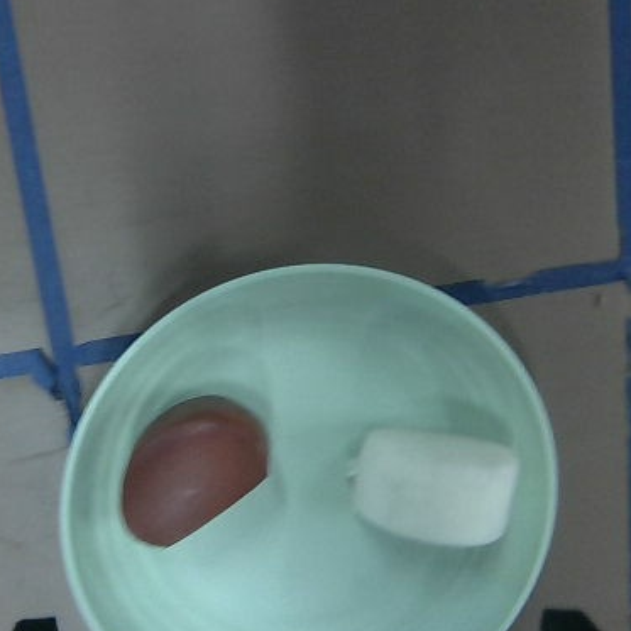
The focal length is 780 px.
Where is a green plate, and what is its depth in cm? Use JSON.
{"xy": [286, 621], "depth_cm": 34.8}
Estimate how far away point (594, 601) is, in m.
0.360
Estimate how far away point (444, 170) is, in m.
0.318
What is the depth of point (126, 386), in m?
0.309
